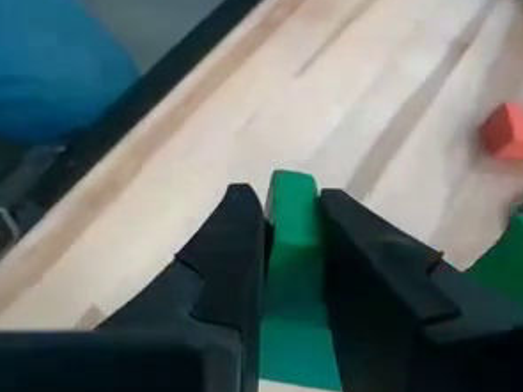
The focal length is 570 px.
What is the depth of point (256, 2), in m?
0.424
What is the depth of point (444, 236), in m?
0.353
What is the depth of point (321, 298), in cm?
9.4
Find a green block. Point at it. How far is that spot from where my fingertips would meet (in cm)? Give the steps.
Where the fingertips would meet: pixel (291, 211), depth: about 10.9 cm
Green block: pixel (284, 305), depth: about 9.5 cm
Forward = object depth - fingertip depth = 9.5 - 10.9 = -1.4 cm
Right of the fingertips: about -0.2 cm
Down from the fingertips: about 1.4 cm
Distance = sqrt(forward^2 + right^2 + down^2) = sqrt((-1.4)^2 + (-0.2)^2 + 1.4^2) = 2.0 cm
